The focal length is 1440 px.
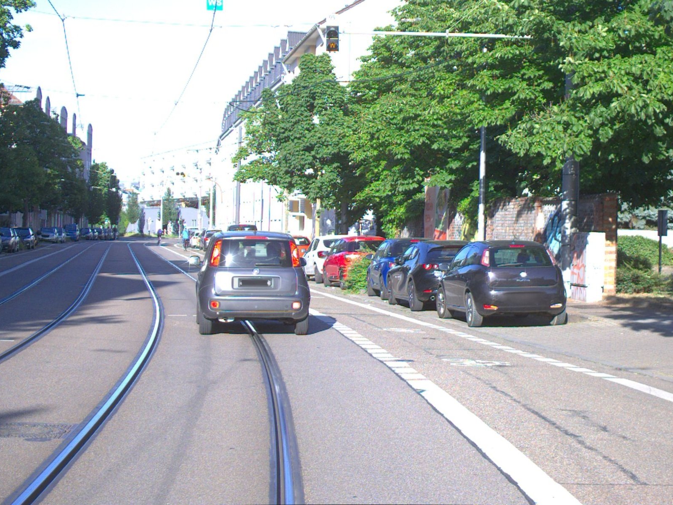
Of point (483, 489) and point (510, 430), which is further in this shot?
point (510, 430)

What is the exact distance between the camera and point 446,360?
17.2 m

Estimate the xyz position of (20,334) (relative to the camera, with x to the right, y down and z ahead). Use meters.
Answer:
(-4.41, 1.14, 20.14)

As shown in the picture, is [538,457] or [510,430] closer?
[538,457]

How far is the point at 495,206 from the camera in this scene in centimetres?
3892

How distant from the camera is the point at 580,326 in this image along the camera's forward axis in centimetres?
2399

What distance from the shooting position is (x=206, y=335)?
2099 centimetres

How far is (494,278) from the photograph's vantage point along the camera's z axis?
2453 cm

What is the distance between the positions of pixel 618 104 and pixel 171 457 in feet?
58.0

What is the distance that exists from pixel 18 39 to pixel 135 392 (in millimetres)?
23866

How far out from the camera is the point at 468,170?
41.5 m

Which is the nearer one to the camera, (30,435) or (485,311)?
(30,435)

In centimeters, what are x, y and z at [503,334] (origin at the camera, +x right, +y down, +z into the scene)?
(268, 131, 2310)

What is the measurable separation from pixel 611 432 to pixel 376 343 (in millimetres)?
8819

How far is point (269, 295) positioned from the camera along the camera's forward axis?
2025 cm

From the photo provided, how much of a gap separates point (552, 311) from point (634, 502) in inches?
647

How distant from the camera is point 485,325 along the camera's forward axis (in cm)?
2467

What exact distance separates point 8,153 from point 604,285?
45.1 meters

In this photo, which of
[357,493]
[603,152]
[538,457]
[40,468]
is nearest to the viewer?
[357,493]

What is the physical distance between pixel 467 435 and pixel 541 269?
13960 mm

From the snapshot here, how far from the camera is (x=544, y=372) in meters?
16.2

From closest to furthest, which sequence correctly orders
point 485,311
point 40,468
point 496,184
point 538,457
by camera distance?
point 40,468
point 538,457
point 485,311
point 496,184

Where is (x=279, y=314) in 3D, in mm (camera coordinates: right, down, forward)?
(-799, 865, 20144)
